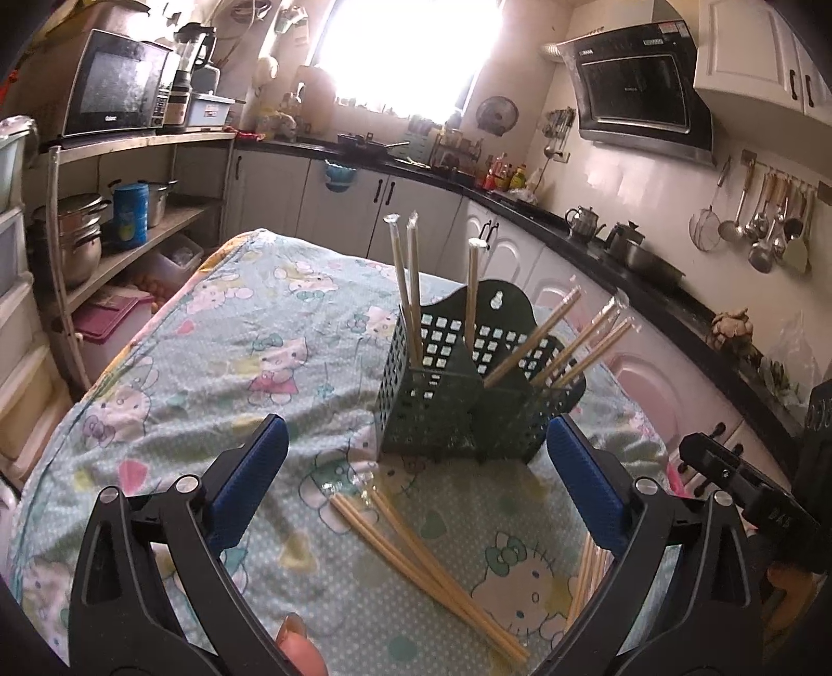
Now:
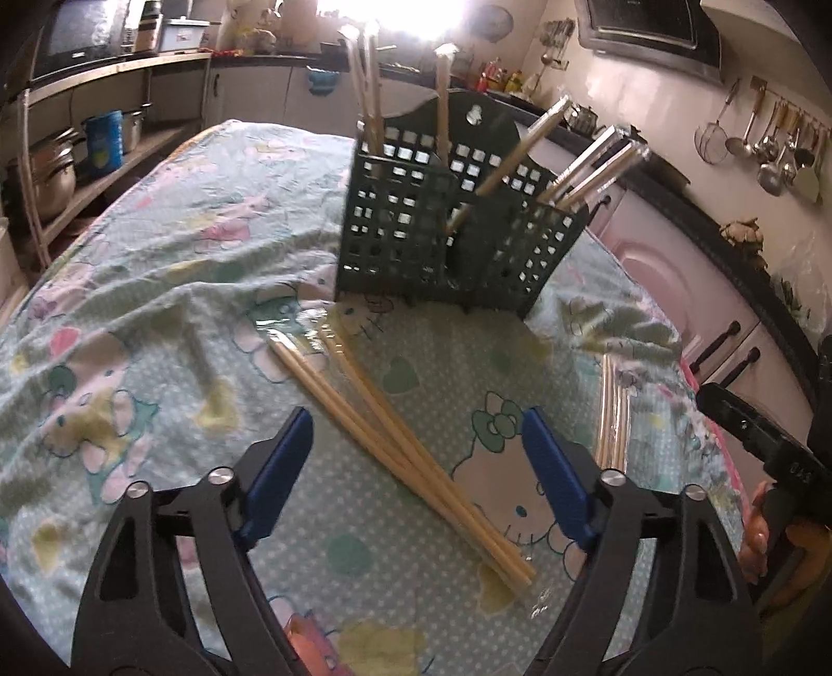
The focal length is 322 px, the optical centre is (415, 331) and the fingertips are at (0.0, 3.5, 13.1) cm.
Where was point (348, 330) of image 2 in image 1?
[391, 490]
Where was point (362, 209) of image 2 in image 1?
[406, 403]
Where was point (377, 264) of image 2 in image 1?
[413, 436]
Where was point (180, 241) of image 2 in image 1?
[233, 389]
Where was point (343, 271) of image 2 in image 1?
[386, 442]
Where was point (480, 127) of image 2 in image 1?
[501, 309]
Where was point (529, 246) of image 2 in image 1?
[535, 416]
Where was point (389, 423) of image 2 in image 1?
[426, 560]
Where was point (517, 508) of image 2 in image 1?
[517, 612]
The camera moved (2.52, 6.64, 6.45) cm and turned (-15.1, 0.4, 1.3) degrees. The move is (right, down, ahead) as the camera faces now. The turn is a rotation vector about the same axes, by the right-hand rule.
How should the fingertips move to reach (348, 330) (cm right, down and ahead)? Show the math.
Same point in image 1: (391, 490)
Lens distortion: too large to triangulate
Depth by eye ≈ 21.2 cm
Right of the camera = (x - centre x) × depth / focal length = (348 - 415) × 21.2 / 322 = -4.4 cm
Down from the camera = (y - centre y) × depth / focal length = (330 - 331) × 21.2 / 322 = -0.1 cm
Offset = (right, down, depth) - fingertips = (-4.4, -0.1, 21.2) - (0.0, 3.5, 13.1) = (-4.4, -3.6, 8.1) cm
Between the fingers? no
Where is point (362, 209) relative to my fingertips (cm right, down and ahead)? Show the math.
Same point in image 1: (406, 403)
Lens distortion: too large to triangulate
Depth by eye ≈ 19.1 cm
Right of the camera ≈ -3.3 cm
Down from the camera ≈ -7.7 cm
Offset = (right, down, depth) - fingertips = (-3.3, -7.7, 19.1) - (0.0, 3.5, 13.1) = (-3.3, -11.2, 6.0) cm
Between the fingers? no
